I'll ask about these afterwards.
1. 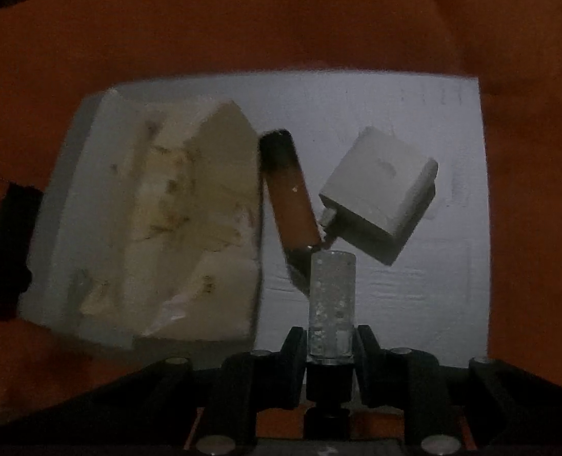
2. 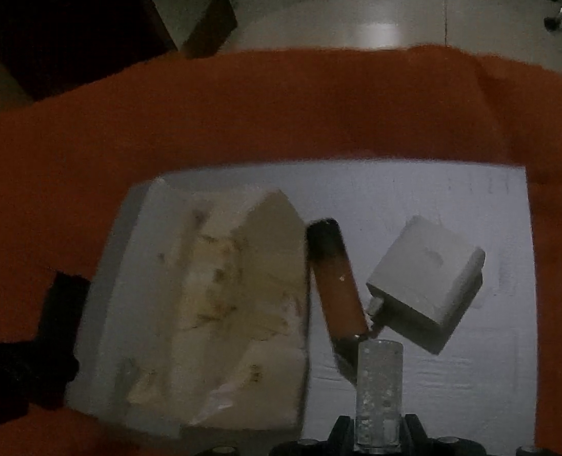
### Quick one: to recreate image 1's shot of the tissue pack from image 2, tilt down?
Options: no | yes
yes

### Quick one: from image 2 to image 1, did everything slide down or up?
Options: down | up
up

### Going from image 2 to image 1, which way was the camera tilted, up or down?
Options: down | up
down

